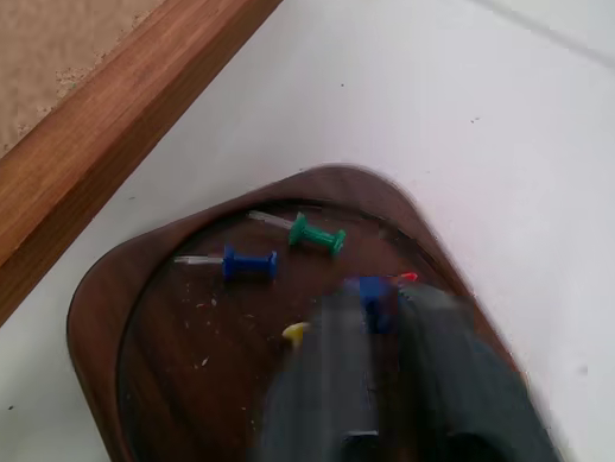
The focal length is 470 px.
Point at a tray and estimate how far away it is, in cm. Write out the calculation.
Position in the image: (192, 372)
Edges: (106, 446), (429, 230)
Size in pixels = √((429 - 106)² + (446 - 230)²) = 389 px
Physical size ≈ 9.8 cm
Depth = focal length · physical size / size in pixels = 470 · 9.8 / 389 = 11.8 cm
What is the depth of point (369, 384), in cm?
6.3
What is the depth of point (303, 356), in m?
0.070
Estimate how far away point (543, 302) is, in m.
0.136
